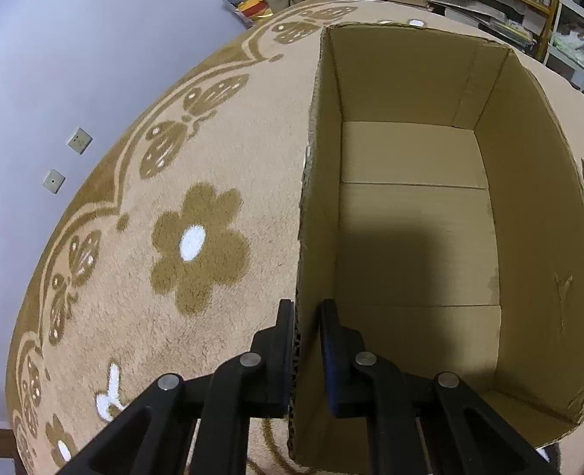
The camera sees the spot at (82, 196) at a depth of 333mm.
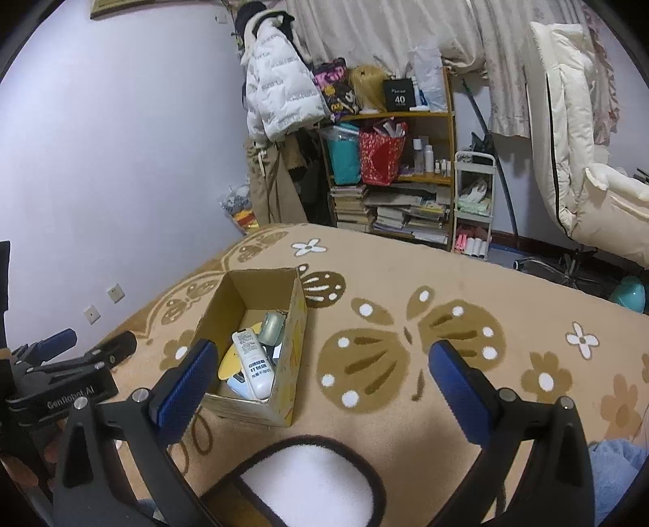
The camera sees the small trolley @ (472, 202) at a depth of 955mm.
